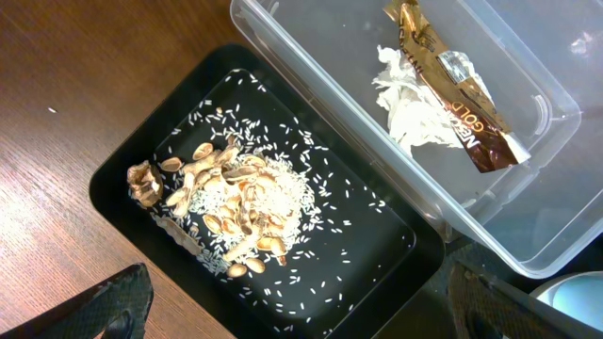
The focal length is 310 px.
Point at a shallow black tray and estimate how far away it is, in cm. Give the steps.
Position in the image: (390, 241)
Edges: (192, 297), (343, 140)
Apparent size = √((343 − 192)² + (297 − 140)²) = 218 px
Actual size ≈ 19.6 cm
Depth = focal length × actual size ÷ apparent size = 310 × 19.6 ÷ 218 = 27.9 cm
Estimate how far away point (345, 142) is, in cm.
29.0
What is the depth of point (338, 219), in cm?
30.0
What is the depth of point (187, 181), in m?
0.285
